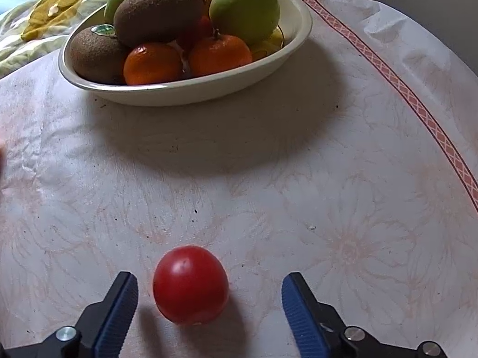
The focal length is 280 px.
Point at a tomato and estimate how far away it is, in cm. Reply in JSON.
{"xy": [190, 285], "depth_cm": 10.1}
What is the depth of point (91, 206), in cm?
15.0
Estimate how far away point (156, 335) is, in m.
0.117
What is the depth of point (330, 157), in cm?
14.7
